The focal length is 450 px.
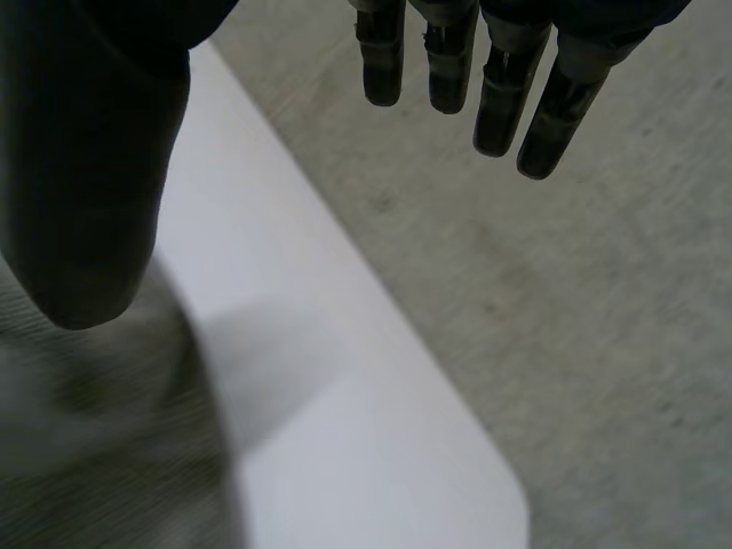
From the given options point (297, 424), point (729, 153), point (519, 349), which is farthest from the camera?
point (519, 349)

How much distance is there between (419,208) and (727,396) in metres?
0.42

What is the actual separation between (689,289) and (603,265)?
0.09 meters

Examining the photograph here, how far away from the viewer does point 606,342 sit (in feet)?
1.80

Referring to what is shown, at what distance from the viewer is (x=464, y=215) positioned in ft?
1.94

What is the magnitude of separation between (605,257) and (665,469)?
0.888 ft

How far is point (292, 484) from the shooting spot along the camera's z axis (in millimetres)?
303

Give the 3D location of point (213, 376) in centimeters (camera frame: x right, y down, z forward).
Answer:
(-10.1, 7.2, 30.7)

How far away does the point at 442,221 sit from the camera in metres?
0.60

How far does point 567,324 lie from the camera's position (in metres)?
0.56

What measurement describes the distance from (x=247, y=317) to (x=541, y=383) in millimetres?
406

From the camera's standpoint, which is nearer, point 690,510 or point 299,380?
point 299,380

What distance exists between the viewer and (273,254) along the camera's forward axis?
0.47 m

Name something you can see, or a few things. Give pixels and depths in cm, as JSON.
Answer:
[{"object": "table", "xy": [480, 482], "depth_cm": 52.4}]

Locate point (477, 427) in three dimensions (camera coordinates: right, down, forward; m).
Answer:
(0.157, 0.213, 0.612)

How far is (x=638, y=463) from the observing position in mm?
556

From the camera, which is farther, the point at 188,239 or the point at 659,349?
the point at 659,349

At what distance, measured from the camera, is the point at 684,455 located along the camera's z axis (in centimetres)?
53.6
